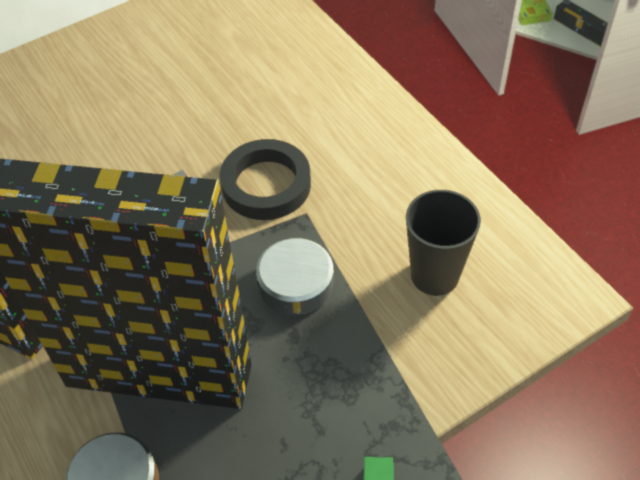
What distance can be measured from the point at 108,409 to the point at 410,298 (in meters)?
0.346

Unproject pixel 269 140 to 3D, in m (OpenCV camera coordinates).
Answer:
(-0.063, -0.124, 1.104)

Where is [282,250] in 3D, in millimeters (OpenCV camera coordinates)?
(-42, 12, 988)

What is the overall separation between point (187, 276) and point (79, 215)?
0.100 m

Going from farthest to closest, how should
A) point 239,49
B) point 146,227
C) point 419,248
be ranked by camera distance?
point 239,49 → point 419,248 → point 146,227

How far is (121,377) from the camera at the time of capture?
2.930ft

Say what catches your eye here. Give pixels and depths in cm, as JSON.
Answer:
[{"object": "can", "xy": [295, 276], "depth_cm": 96.7}]

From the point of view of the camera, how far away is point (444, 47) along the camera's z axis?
232.4cm

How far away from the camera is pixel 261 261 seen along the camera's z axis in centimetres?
98.0

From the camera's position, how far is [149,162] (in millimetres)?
1119

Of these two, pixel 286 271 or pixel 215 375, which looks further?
pixel 286 271

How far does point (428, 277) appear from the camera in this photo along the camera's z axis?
957 millimetres

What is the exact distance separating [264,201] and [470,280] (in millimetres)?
257

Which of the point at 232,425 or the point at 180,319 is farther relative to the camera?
the point at 232,425

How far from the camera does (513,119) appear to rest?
2.163 meters

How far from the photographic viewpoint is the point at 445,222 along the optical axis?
0.974 metres

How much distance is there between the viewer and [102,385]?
0.915 metres

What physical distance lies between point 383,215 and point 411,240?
14.1 centimetres
